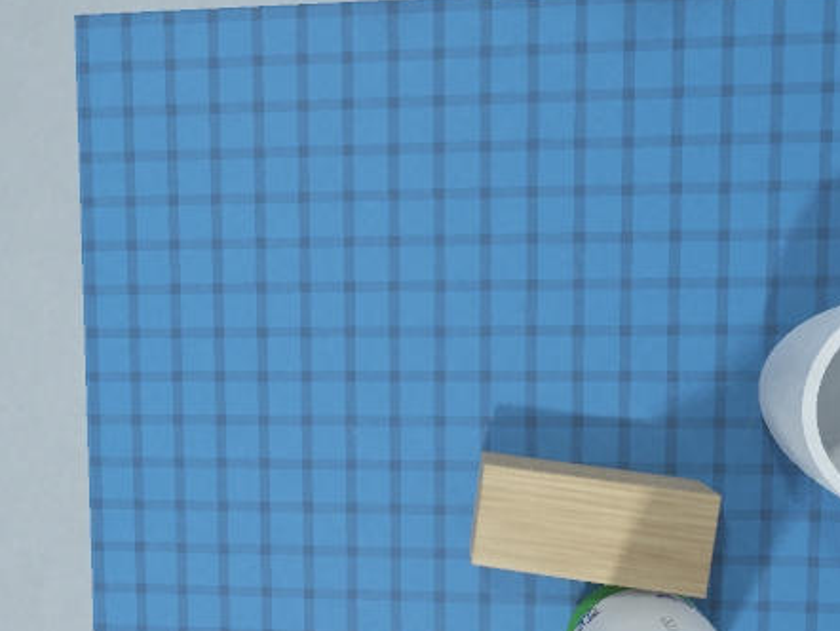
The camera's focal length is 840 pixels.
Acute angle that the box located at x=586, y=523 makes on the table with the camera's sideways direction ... 7 deg
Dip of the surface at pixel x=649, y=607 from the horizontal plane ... 90 deg
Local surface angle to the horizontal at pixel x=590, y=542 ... 0 deg
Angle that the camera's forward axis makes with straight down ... 2 deg
